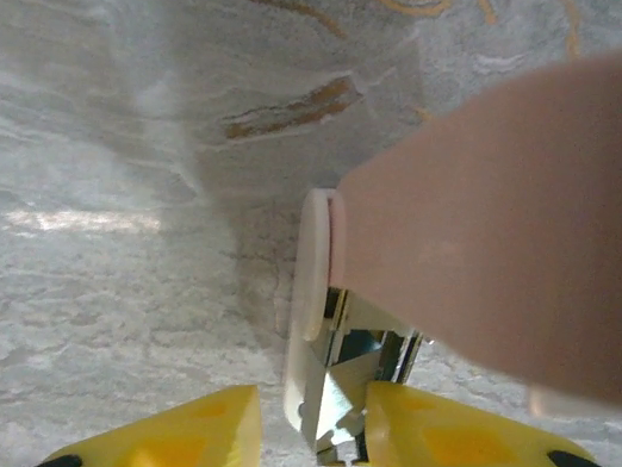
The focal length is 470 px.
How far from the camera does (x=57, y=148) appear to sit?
0.265 ft

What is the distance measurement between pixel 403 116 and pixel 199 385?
7.6cm

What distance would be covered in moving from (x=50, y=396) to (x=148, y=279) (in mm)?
42

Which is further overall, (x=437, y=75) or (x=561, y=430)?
(x=561, y=430)

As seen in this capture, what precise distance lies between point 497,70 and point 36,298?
0.100 meters

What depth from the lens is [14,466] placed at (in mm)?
118

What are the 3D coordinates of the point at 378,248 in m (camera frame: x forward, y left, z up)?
(0.066, -0.010, -0.002)

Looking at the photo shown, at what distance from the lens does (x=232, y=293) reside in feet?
0.323

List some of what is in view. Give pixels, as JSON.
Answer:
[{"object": "close-up stapler", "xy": [497, 216]}]

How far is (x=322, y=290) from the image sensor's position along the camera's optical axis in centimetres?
7.7

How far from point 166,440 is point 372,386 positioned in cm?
3.7

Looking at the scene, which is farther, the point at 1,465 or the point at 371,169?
the point at 1,465

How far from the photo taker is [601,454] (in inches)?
5.38

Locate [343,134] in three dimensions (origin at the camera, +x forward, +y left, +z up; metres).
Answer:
(0.084, -0.006, 0.018)

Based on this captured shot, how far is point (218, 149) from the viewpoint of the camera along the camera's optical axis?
0.083 meters

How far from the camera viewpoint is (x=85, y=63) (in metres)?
0.074

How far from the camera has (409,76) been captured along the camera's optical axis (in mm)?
80
